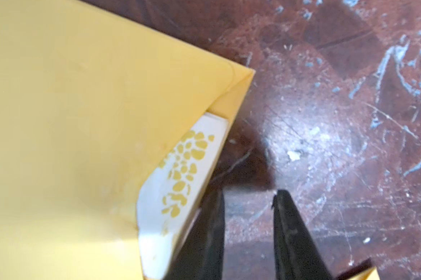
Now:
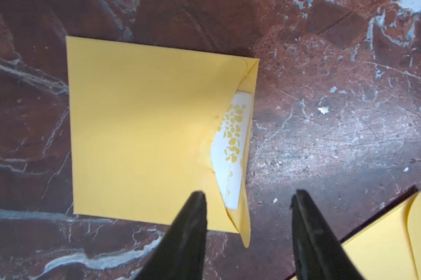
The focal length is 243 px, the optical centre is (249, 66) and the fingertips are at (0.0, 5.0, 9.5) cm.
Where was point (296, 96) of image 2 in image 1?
[262, 129]
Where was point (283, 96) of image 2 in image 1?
[244, 125]
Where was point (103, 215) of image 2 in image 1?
out of view
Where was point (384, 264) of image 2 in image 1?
out of view
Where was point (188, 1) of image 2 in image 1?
out of view
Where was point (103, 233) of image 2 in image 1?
out of view
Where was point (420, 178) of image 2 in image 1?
[377, 251]
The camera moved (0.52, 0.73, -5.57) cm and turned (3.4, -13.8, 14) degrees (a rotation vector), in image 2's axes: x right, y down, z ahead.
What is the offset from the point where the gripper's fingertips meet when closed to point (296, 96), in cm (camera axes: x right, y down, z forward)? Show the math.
Same point in image 1: (262, 129)
Lens distortion: small
Without the rotation = (262, 129) rotated by (-3.4, 13.8, -14) degrees = (341, 135)
Shift in x = 341 - 296 = 45 px
Pixels from centre = 341 - 249 = 92 px
Depth = (focal length × move right - pixels from centre × move ahead) / shift = (243 × 0.52 - 92 × (-5.57)) / 45 = (126.36 - (-512.44)) / 45 = 638.8 / 45 = 14.2 cm
Right of the camera ≈ 2.8 cm
Down from the camera ≈ 1.6 cm
From the fingertips = (right, down, depth) - fingertips = (2.8, 1.6, 14.2) - (0.0, 5.0, 9.5) = (2.8, -3.4, 4.7) cm
Between the fingers? no
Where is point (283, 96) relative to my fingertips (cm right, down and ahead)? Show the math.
Same point in image 1: (244, 125)
Lens distortion: small
Without the rotation = (244, 125) rotated by (-3.4, 13.8, -14) degrees = (320, 135)
Shift in y = 135 - 96 = 39 px
Pixels from centre = 135 - 66 = 69 px
Depth = (focal length × move down - pixels from centre × move ahead) / shift = (243 × 0.73 - 69 × (-5.57)) / 39 = (177.39 - (-384.33)) / 39 = 561.72 / 39 = 14.4 cm
Right of the camera ≈ 2.1 cm
Down from the camera ≈ 1.6 cm
From the fingertips = (right, down, depth) - fingertips = (2.1, 1.6, 14.4) - (0.0, 5.0, 9.5) = (2.1, -3.4, 4.9) cm
Between the fingers? no
